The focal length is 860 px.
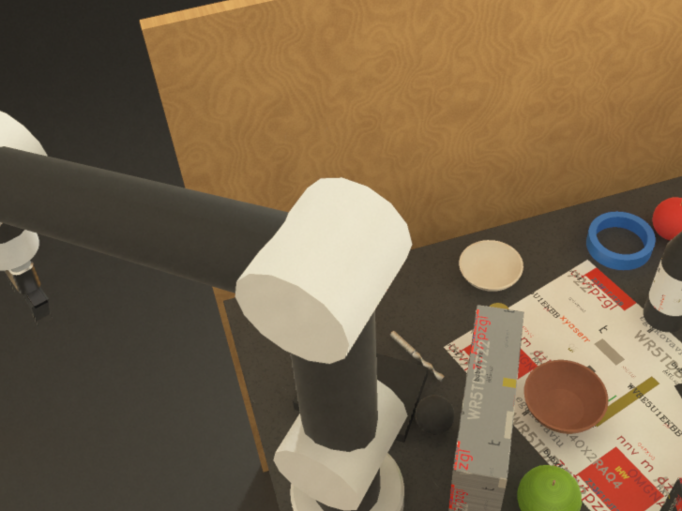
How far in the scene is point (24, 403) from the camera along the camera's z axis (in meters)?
2.019

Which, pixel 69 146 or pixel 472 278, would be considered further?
pixel 69 146

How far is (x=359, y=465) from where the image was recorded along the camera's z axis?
91.0 cm

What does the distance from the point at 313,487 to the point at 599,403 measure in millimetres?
416

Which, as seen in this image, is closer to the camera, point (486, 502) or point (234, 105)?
point (486, 502)

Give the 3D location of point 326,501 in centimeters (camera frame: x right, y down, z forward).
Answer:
(-1.6, 27.3, 96.3)

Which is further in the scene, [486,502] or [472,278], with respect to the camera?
[472,278]

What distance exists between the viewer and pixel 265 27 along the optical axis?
1.043m

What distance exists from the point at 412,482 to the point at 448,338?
8.98 inches

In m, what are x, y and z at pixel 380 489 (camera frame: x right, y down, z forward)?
(0.048, 0.287, 1.062)

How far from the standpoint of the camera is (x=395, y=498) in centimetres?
105.4

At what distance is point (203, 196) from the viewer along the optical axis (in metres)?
0.784

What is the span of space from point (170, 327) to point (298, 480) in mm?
1238

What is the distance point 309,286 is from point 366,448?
1.049 ft

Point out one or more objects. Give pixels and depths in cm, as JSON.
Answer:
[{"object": "bowl", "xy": [566, 397], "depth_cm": 116.4}, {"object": "bottle", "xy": [680, 273], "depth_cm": 112.9}]

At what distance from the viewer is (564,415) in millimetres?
1147

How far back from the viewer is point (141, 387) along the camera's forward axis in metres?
2.030

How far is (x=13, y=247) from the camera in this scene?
1.013 meters
